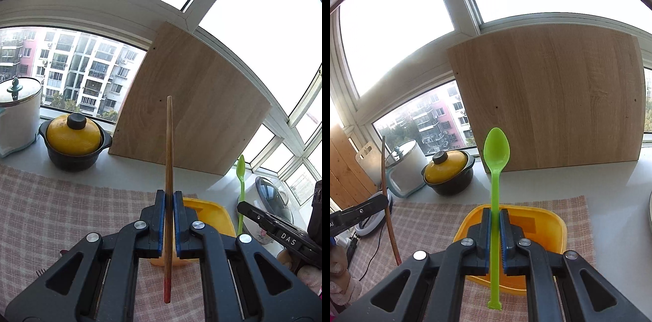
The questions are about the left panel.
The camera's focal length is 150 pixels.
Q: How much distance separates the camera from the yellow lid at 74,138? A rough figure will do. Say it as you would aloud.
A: thirty centimetres
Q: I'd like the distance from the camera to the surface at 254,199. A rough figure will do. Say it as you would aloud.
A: forty-five centimetres
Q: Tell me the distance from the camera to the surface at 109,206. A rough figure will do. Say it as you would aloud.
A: thirty-three centimetres
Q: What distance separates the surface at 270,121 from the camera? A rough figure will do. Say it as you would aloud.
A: sixty-two centimetres
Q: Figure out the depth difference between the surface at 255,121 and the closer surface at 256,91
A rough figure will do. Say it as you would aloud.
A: nine centimetres
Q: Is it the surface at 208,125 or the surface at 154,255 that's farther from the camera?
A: the surface at 208,125
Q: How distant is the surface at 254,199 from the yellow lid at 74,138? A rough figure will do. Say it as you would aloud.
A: fifty-seven centimetres
